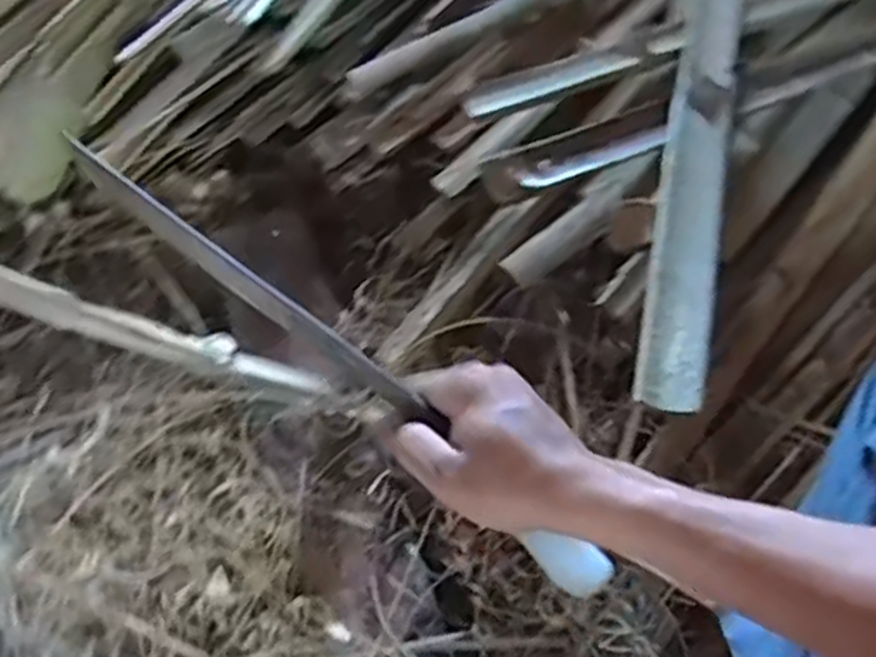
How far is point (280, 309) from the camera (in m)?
0.499
